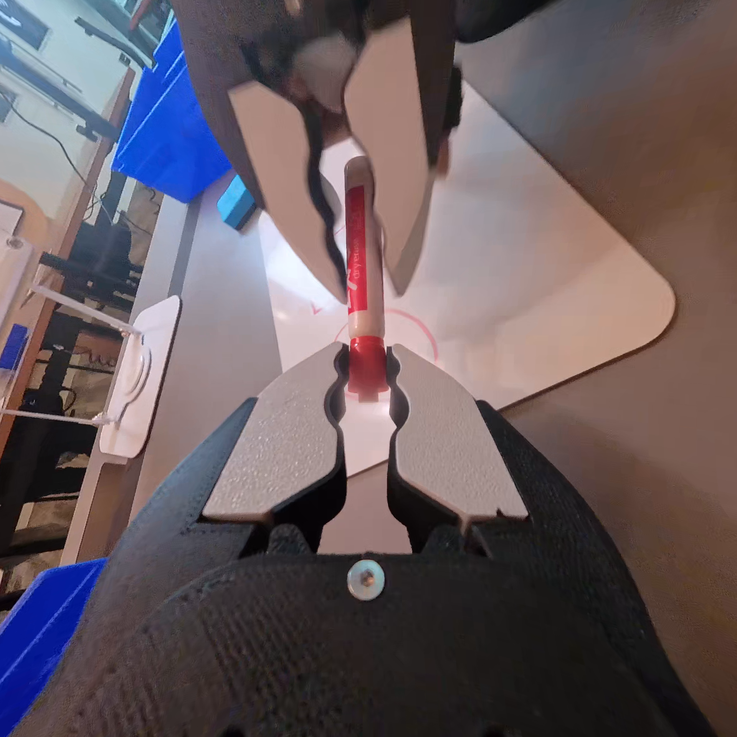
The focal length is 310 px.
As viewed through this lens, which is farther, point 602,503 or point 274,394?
point 602,503

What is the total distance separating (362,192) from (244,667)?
0.163m

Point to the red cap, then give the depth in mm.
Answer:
[367, 369], 130 mm

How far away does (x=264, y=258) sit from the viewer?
0.335 m

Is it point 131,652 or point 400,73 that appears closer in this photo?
point 131,652

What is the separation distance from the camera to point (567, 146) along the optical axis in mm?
174

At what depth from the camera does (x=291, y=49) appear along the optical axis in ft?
0.366

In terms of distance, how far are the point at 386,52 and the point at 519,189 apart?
116mm

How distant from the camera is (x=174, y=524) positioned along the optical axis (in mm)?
61

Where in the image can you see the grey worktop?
(638, 498)

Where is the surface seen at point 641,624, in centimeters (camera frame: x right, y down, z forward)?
(4.3, 4.1, 4.9)

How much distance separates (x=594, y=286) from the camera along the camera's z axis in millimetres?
148

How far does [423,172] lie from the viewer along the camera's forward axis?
12.0 cm

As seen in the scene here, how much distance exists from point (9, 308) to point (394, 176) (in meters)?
0.434

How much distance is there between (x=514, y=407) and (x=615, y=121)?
0.159 m

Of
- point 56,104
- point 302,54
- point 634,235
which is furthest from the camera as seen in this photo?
point 56,104

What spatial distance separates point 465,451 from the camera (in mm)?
78

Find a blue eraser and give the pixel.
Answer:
(235,201)

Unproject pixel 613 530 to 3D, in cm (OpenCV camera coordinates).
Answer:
(9.8, 6.5, 12.4)

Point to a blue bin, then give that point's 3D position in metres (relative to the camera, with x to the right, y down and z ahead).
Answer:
(167, 139), at (-0.268, -0.305, 0.412)

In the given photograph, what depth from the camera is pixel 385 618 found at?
0.150 ft
